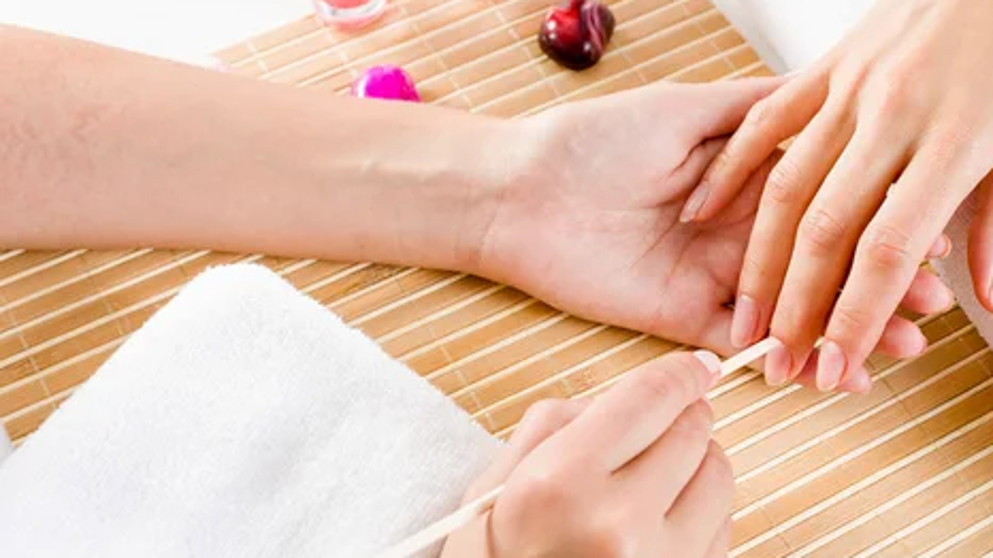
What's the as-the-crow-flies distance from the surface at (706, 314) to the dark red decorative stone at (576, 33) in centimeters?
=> Roughly 13.2 cm
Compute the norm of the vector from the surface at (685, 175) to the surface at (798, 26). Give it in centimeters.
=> Roughly 8.3 cm
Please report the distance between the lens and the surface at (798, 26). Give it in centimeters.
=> Roughly 80.4 cm
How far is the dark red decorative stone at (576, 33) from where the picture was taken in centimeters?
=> Roughly 82.0 cm
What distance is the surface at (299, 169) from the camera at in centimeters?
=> Roughly 75.8 cm
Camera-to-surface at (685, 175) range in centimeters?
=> Roughly 75.7 cm
